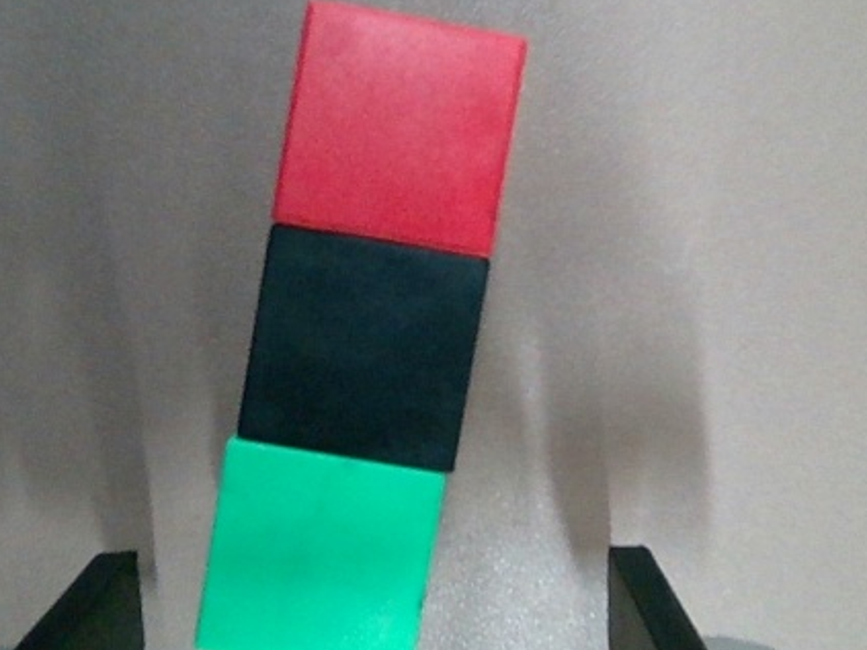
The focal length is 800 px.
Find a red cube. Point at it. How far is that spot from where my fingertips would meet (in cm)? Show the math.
Where the fingertips would meet: pixel (375, 562), depth ≈ 16.4 cm
Red cube: pixel (404, 128), depth ≈ 11.4 cm
Ahead = object depth - fingertip depth = 11.4 - 16.4 = -5.0 cm
Right of the fingertips ≈ 0.8 cm
Down from the fingertips ≈ -8.1 cm
Total distance = √(ahead² + right² + down²) = √((-5.0)² + 0.8² + (-8.1)²) = 9.6 cm
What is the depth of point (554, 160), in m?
0.153
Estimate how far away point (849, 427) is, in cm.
15.6
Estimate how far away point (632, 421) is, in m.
0.155
